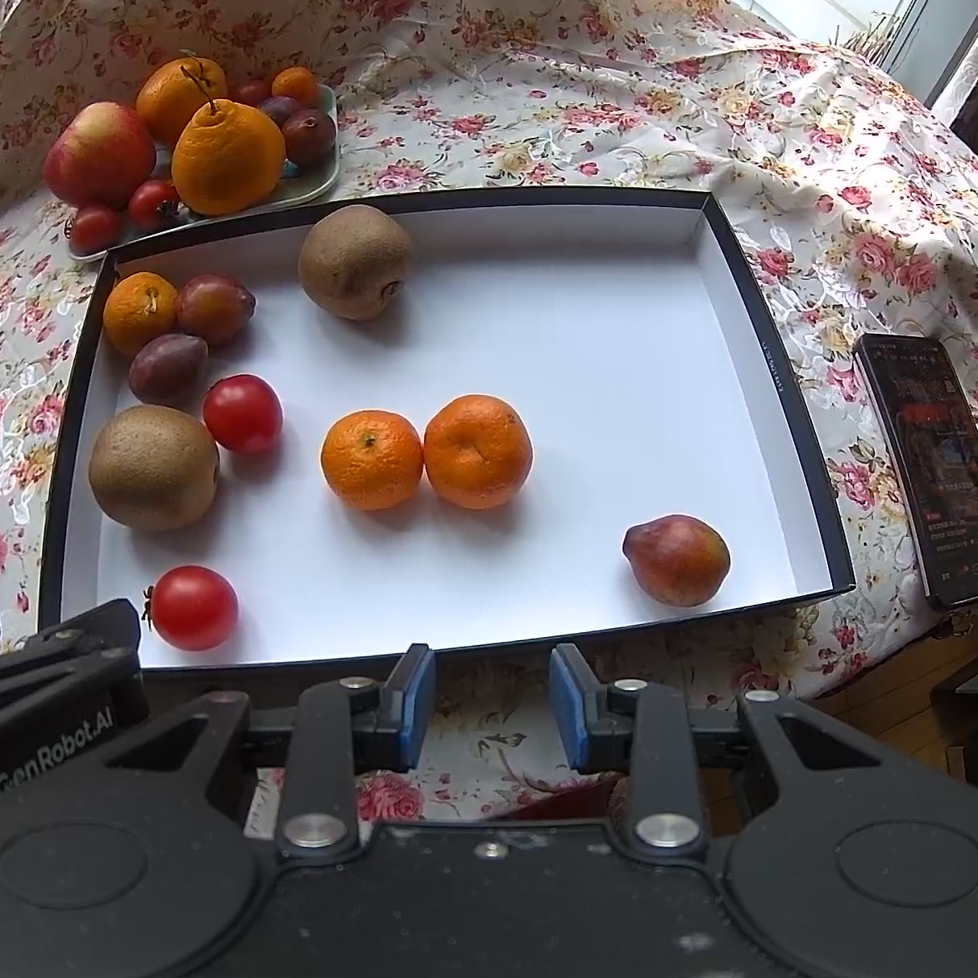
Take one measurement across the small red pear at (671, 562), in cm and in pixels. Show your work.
Actual size ~ 3.8 cm
Edge pixels: (635, 579), (724, 540)
Size in the image = sqrt((724 - 635)**2 + (579 - 540)**2) = 97 px
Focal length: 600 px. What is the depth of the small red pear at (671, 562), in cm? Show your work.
Distance from the camera = focal length * actual size / size in the image = 600 * 3.8 / 97 = 23.5 cm
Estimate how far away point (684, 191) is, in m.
0.271
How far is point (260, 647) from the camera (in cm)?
22.7
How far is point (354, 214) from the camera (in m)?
0.243
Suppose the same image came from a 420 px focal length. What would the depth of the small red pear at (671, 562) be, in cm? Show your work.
Distance from the camera = focal length * actual size / size in the image = 420 * 3.8 / 97 = 16.5 cm
